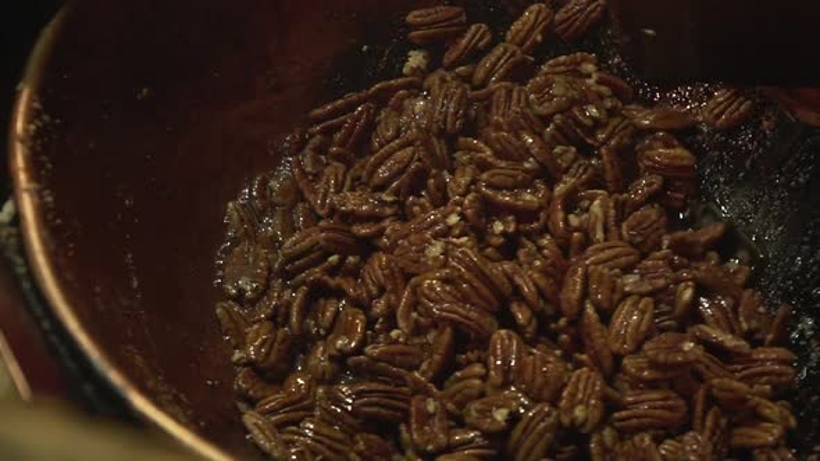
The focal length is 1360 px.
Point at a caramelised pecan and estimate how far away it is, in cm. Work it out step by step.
Position in the image: (317, 247)
Endpoints: (280, 261), (352, 235)
Span in the image = sqrt((352 - 280)^2 + (261 - 235)^2) = 77 px
Physical span ≈ 3.2 cm
Distance = focal length * physical span / span in the image = 1360 * 3.2 / 77 = 56.5 cm
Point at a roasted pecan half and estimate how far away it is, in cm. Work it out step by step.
Position in the image: (651, 411)
Endpoints: (613, 415), (685, 407)
Span in the image = sqrt((685 - 613)^2 + (415 - 407)^2) = 72 px
Physical span ≈ 2.8 cm
Distance = focal length * physical span / span in the image = 1360 * 2.8 / 72 = 52.9 cm
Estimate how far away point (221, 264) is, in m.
0.564
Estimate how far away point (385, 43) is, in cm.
61.3
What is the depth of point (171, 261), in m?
0.541
